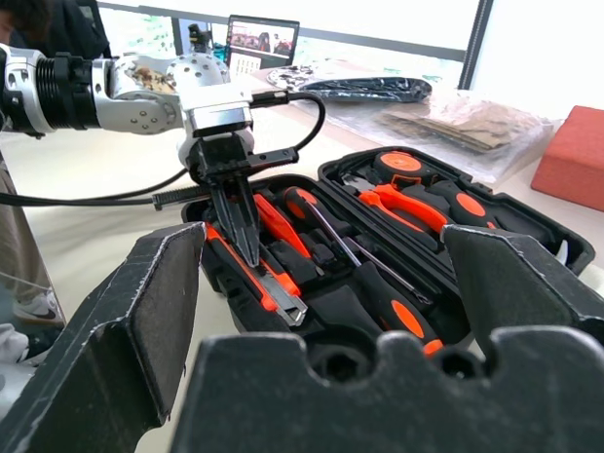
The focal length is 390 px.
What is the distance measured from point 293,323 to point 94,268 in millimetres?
180

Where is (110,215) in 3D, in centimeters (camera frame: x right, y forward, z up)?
(-18.9, 37.8, 1.1)

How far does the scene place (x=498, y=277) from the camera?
0.253 ft

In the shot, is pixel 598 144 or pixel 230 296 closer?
pixel 230 296

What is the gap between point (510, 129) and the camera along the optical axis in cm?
54.9

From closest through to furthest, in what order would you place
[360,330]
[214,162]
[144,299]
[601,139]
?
[144,299]
[360,330]
[214,162]
[601,139]

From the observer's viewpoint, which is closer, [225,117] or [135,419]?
[135,419]

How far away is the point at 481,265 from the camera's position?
8.4 cm

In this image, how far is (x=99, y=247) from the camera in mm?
337

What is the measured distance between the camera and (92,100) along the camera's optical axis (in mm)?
306

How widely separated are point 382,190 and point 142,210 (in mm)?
240

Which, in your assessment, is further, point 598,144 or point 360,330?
point 598,144

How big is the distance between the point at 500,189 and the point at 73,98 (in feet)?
1.46

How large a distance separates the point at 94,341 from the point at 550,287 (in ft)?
0.24

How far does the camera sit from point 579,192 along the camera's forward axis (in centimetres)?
42.4

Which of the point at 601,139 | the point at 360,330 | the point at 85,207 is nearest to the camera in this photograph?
the point at 360,330

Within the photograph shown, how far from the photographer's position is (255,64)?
1.15 meters

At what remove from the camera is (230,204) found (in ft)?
0.97

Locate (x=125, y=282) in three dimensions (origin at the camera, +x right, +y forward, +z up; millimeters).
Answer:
(-30, 65, -9)

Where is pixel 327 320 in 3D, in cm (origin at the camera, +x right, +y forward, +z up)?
(1.7, 25.2, -6.1)

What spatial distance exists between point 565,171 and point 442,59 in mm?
689

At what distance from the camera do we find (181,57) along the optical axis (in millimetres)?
328
